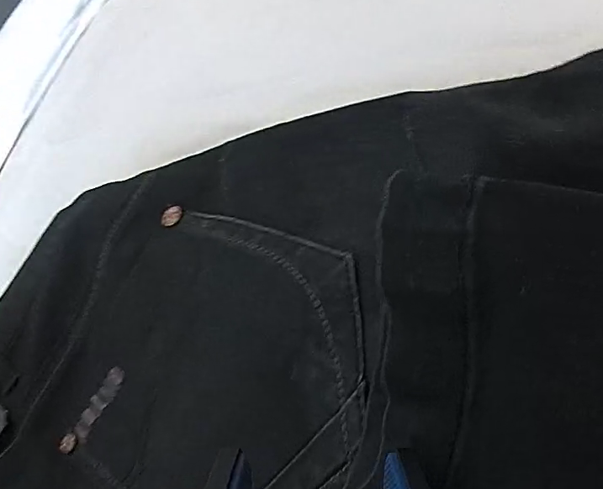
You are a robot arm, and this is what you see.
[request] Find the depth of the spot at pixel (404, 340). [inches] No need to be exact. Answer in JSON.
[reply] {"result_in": 5}
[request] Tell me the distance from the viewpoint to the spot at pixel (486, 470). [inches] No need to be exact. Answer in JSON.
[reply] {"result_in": 4}
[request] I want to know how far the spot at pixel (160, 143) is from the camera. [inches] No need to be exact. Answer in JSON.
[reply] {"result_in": 15}
